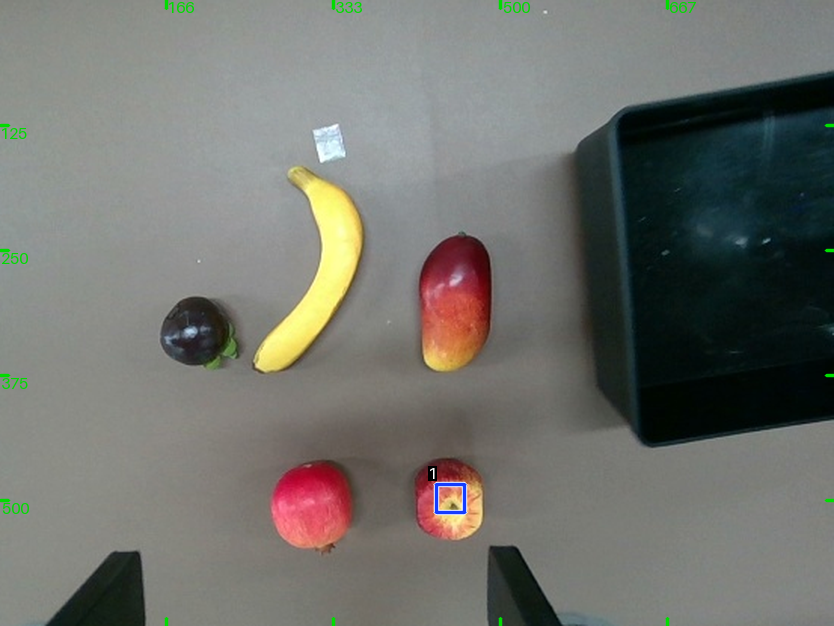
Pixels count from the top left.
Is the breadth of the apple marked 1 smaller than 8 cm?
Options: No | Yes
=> Yes
